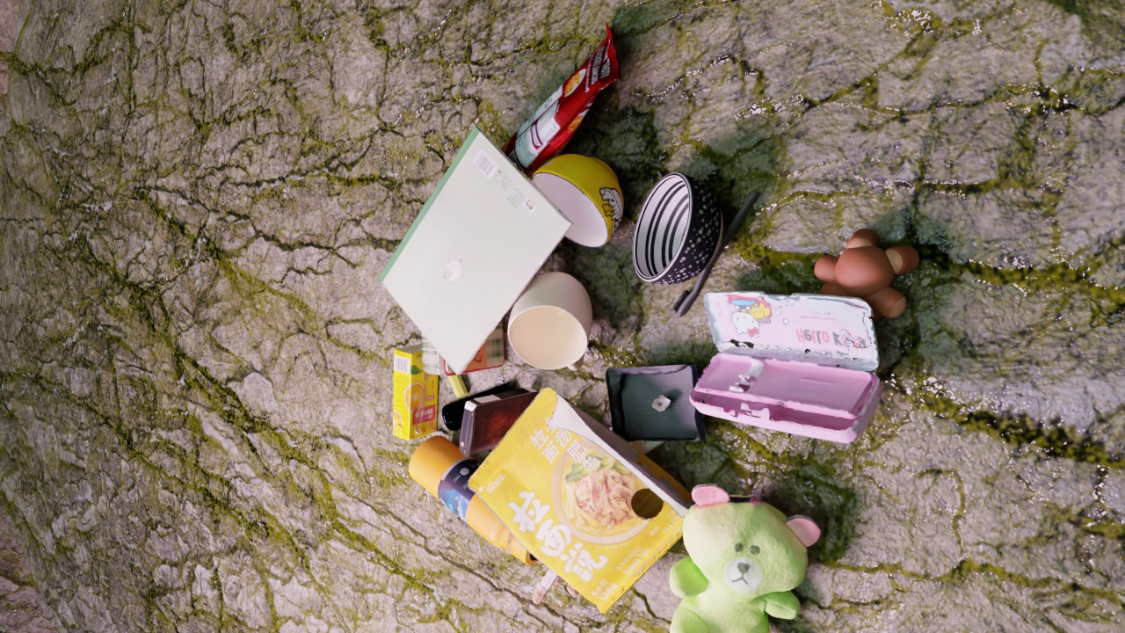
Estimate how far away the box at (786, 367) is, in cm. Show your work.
Opposite edges: (691, 392), (881, 392)
Real size across the line of sight ≈ 19.1 cm
Apparent size = 881 - 691 = 190 px
Focal length ≈ 810 px
Depth = focal length · real size / apparent size = 810 · 19.1 / 190 = 81.4 cm
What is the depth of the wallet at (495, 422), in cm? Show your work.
Opposite edges: (519, 388), (464, 455)
Real size across the line of sight ≈ 11.3 cm
Apparent size = √((519 - 464)² + (455 - 388)²) = 87 px
Depth = focal length · real size / apparent size = 810 · 11.3 / 87 = 105.2 cm
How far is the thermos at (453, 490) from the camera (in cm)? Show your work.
Opposite edges: (412, 454), (536, 560)
Real size across the line of sight ≈ 22.9 cm
Apparent size = √((536 - 412)² + (560 - 454)²) = 163 px
Depth = focal length · real size / apparent size = 810 · 22.9 / 163 = 113.8 cm
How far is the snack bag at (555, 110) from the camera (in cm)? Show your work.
Opposite edges: (616, 49), (517, 164)
Real size across the line of sight ≈ 18.0 cm
Apparent size = √((616 - 517)² + (164 - 49)²) = 152 px
Depth = focal length · real size / apparent size = 810 · 18.0 / 152 = 95.9 cm
